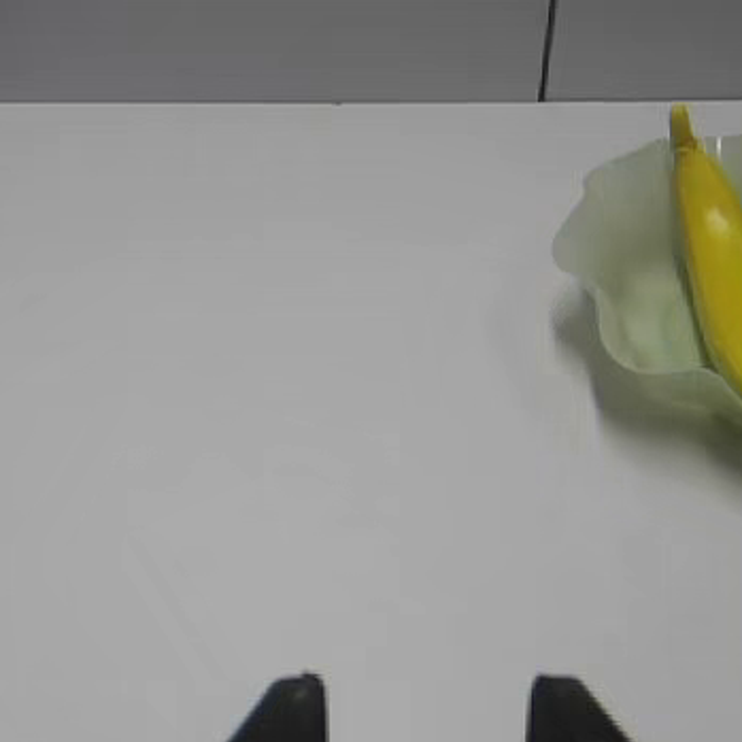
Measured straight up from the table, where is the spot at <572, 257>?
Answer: Approximately 4.5 cm
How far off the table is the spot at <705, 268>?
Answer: Approximately 3.3 cm
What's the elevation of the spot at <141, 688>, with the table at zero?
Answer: Approximately 0.0 cm
